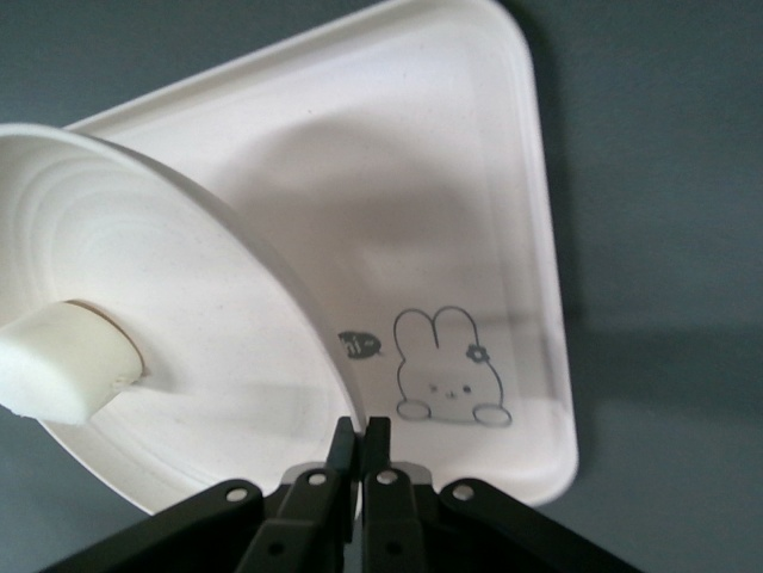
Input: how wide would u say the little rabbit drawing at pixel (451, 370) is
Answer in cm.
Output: About 4.8 cm.
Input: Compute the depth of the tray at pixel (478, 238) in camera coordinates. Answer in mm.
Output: About 189 mm.
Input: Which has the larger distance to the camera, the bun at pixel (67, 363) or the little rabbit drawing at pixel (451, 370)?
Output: The little rabbit drawing.
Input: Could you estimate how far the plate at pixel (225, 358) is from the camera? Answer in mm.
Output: About 180 mm.
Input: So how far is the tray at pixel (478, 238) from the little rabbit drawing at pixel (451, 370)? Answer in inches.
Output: About 2.6 in.
